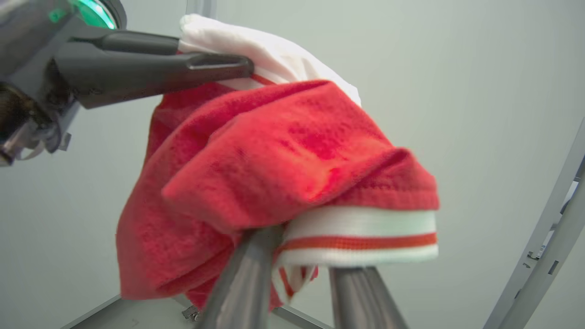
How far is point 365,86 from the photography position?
56.7 centimetres

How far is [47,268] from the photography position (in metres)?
0.444

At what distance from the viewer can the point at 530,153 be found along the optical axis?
46.7cm

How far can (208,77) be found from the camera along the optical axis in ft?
0.399

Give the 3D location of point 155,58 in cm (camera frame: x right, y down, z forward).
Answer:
(-6.8, -5.3, 11.0)

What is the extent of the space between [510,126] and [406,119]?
216mm

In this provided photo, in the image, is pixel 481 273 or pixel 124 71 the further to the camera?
pixel 481 273

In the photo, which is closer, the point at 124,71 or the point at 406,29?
the point at 124,71

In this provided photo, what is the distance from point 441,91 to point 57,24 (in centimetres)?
62.9

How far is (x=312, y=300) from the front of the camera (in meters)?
0.696

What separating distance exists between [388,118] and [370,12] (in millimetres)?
264

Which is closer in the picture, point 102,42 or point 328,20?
point 102,42

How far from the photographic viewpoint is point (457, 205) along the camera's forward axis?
1.737 ft

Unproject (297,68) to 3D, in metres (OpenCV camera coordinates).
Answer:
(0.003, -0.055, 0.128)

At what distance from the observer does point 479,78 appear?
485 millimetres

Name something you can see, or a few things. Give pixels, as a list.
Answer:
- striped hem (361, 238)

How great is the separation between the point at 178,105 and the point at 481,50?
639mm

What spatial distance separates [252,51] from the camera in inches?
4.90
